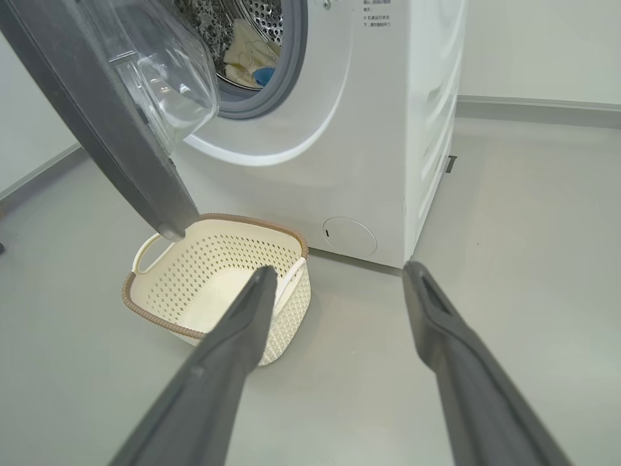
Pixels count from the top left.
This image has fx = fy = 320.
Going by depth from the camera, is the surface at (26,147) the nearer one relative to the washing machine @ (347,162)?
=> No.
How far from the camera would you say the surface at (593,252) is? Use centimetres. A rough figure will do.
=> Approx. 57cm.
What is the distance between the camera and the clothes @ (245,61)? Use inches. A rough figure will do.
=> Approx. 25in.
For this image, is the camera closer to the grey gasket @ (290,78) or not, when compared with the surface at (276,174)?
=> Yes.
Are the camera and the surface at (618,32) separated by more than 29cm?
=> Yes.
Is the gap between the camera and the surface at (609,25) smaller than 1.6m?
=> Yes.
